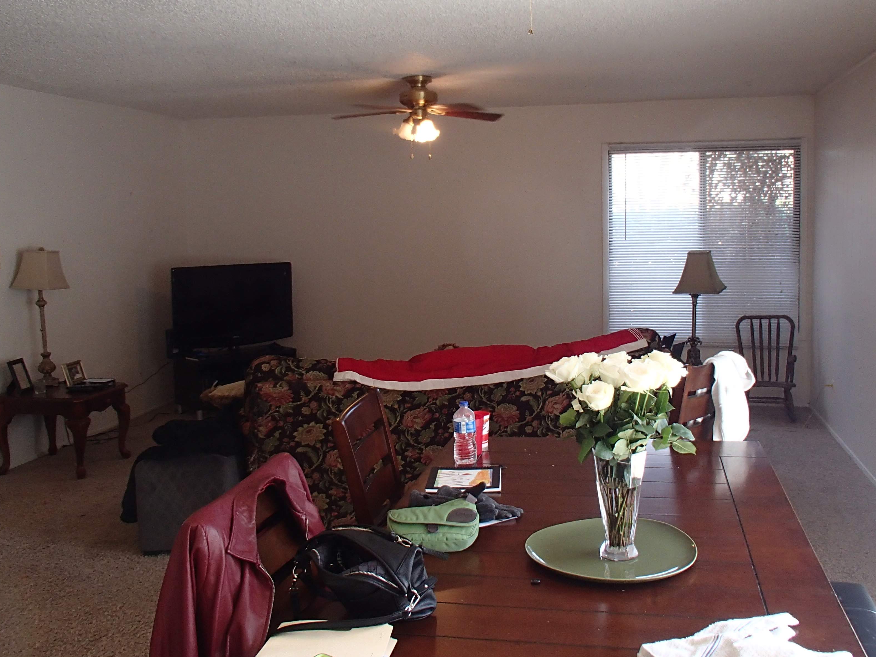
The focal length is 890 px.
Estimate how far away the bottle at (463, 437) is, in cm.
279.6
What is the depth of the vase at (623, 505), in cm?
198.2
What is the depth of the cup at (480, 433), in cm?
296.5
